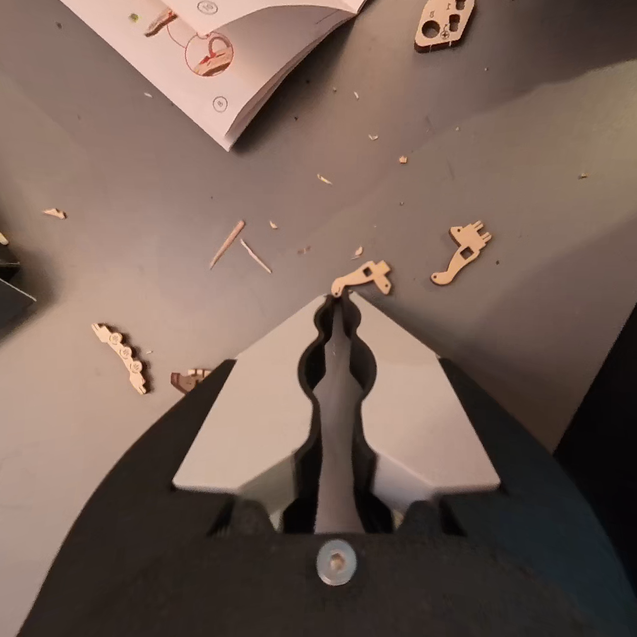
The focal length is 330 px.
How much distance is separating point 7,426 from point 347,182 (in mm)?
208

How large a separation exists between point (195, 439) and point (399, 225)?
0.122m

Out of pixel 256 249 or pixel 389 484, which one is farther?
pixel 256 249

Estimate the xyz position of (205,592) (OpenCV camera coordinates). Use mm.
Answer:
(-15, 38, 46)

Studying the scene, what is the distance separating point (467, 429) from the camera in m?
0.071

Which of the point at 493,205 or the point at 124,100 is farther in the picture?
the point at 124,100

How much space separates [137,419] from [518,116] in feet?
0.740

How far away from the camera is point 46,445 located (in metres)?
0.173

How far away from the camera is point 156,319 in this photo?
0.551 feet

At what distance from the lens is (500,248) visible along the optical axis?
0.473ft

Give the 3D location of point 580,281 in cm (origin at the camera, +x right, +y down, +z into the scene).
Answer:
(11.4, -1.6, 13.8)

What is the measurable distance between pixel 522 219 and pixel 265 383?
0.435ft

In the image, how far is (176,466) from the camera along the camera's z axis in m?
0.067

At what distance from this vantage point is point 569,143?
0.465ft

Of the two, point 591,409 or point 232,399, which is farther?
point 591,409

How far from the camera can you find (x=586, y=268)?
0.138 meters

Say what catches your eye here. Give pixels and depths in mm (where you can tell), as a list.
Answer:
- holed wooden plate [445,17]: 149 mm
- open instruction booklet [217,40]
- scalloped wooden strip [122,356]: 165 mm

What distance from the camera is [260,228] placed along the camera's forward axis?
0.162m
